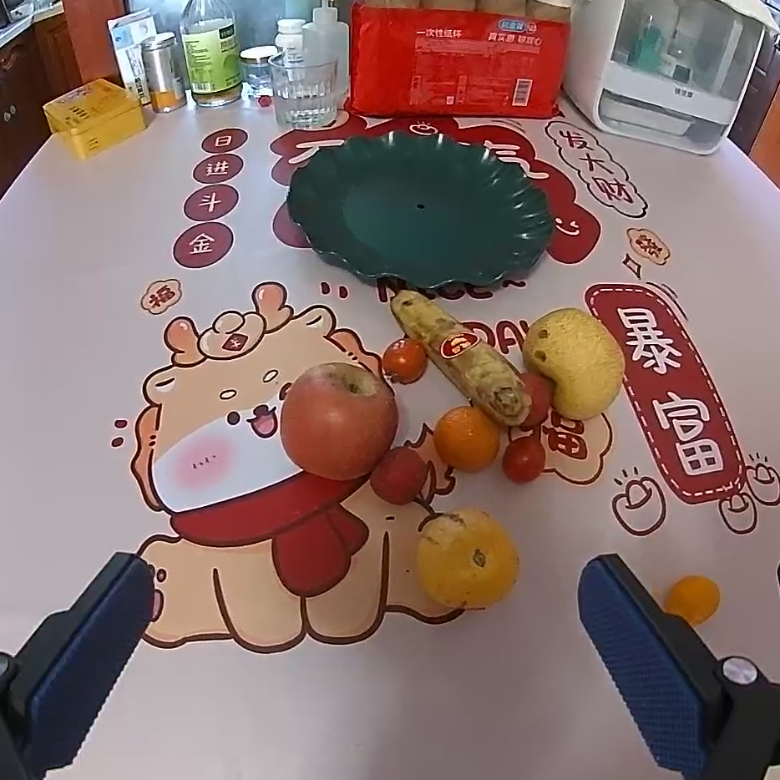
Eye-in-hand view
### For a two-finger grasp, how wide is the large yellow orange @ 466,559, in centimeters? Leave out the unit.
5.2

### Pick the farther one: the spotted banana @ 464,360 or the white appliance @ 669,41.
white appliance

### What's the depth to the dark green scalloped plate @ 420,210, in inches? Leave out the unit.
17.4

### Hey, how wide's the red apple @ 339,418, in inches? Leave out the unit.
2.5

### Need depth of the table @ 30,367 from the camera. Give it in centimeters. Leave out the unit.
35.6

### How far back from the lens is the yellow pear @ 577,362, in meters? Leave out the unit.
0.291

